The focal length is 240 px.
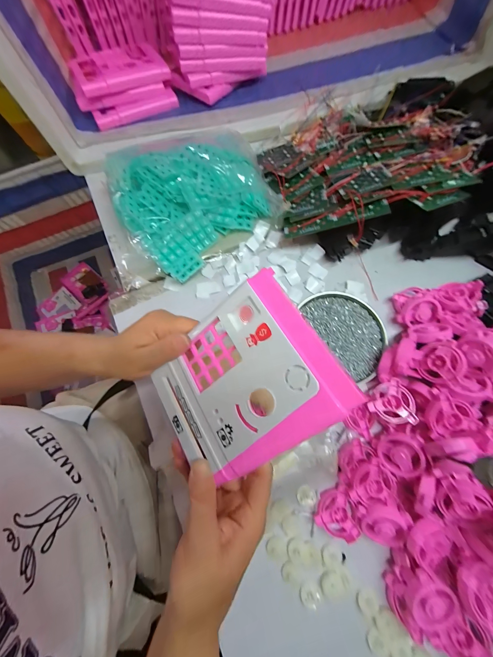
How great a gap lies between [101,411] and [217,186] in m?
0.412

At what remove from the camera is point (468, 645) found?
252 millimetres

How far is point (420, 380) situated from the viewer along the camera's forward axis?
12.29 inches

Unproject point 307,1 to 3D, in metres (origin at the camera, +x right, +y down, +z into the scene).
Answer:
(0.130, -0.694, 0.511)

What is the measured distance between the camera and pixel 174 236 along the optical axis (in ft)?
1.233

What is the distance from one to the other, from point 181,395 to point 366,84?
66.1cm

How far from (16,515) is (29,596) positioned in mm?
46

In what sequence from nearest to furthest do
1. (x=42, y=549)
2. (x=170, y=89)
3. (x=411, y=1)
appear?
(x=42, y=549)
(x=170, y=89)
(x=411, y=1)

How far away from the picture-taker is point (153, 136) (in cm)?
46.8

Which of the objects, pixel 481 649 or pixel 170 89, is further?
pixel 170 89

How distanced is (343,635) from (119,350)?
0.401 metres

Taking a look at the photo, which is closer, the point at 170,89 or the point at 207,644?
the point at 207,644

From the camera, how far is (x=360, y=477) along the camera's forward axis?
0.291 meters

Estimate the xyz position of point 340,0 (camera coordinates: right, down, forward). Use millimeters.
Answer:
(206, -719, 528)

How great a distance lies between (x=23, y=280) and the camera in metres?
1.034

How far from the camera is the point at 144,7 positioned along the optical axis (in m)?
0.484

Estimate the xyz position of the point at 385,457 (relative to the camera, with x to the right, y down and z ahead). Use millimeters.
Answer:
(175, 163, 304)

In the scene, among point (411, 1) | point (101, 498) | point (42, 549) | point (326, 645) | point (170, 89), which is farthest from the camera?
point (411, 1)

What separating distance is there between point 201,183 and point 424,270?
0.393 metres

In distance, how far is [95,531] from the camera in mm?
203

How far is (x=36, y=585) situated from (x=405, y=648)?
378mm

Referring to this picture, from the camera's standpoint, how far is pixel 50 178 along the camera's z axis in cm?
83.0
